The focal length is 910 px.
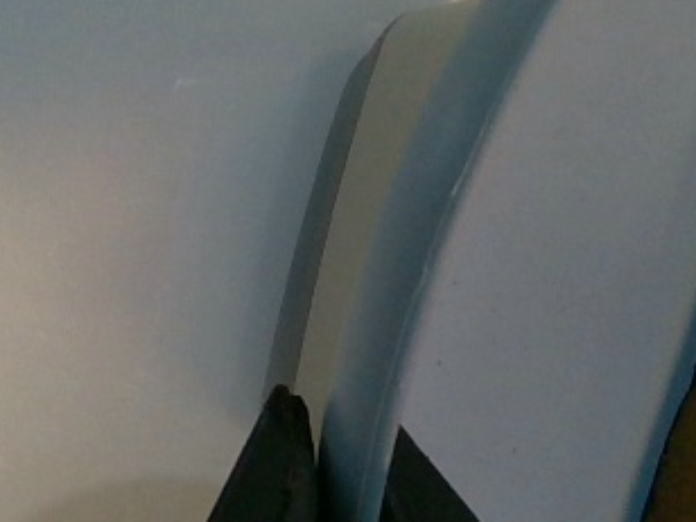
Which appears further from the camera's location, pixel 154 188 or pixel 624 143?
pixel 154 188

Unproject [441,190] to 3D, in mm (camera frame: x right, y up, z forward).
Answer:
(8, 6, 82)

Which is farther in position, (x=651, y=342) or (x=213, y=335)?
(x=213, y=335)

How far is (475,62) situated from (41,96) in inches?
12.38

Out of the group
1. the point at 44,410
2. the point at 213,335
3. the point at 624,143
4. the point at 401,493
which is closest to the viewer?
the point at 401,493

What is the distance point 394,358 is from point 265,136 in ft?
1.174

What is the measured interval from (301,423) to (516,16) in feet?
0.142

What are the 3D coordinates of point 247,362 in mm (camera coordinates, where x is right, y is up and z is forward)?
(-48, -48, 430)

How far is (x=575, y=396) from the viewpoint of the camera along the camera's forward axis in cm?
14.1

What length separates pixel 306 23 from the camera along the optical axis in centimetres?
44.5

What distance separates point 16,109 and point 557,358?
0.933 ft

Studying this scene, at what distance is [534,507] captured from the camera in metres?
0.140

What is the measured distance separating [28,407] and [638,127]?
0.298 meters

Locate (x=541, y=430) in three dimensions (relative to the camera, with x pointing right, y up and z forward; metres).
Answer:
(0.028, -0.025, 0.137)

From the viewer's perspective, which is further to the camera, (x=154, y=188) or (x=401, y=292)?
(x=154, y=188)

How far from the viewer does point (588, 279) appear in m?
0.136

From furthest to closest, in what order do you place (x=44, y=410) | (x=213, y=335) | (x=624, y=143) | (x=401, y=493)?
(x=213, y=335) > (x=44, y=410) > (x=624, y=143) > (x=401, y=493)

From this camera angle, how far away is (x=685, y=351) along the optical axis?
6.18 inches

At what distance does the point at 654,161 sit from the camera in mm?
140

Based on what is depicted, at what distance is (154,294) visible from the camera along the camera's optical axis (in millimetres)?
398

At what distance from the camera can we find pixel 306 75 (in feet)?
1.461

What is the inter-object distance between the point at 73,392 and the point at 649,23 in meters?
0.304

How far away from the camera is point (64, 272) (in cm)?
37.1
